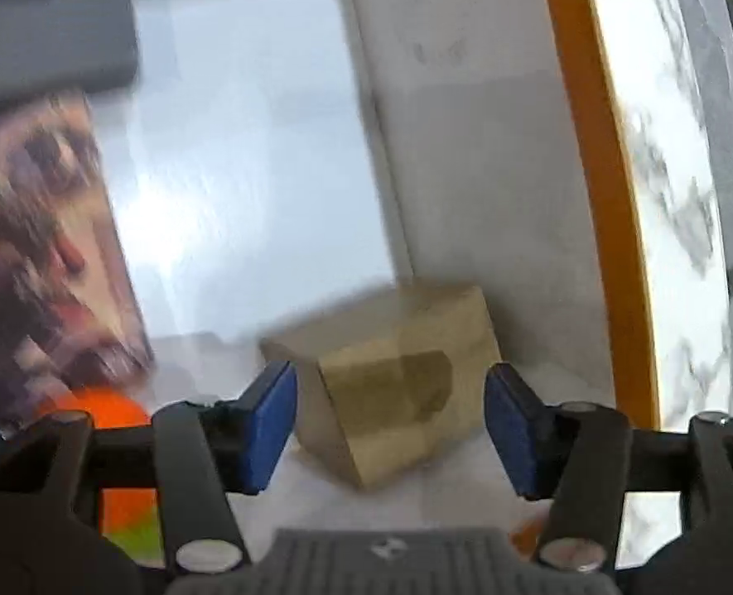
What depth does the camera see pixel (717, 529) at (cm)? About 5.8 cm.
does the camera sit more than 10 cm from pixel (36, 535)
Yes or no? no
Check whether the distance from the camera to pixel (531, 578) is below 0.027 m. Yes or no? no
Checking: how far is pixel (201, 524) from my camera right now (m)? It's roughly 0.066 m from the lens.
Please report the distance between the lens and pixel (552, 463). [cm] The depth is 9.6 cm.
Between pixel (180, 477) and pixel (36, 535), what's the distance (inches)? My estimate is 0.9 in.
